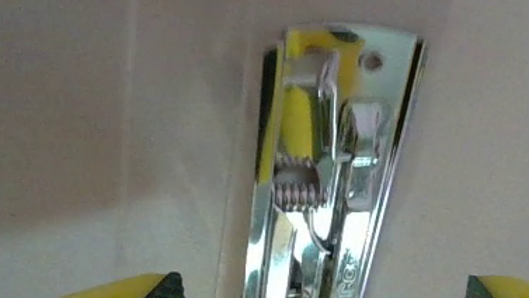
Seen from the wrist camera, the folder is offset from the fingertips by 4.6 cm to the left.
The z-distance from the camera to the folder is 8.7 cm.
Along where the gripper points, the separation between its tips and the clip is 2.5 cm.
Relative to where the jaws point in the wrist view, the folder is 3.7 cm up.
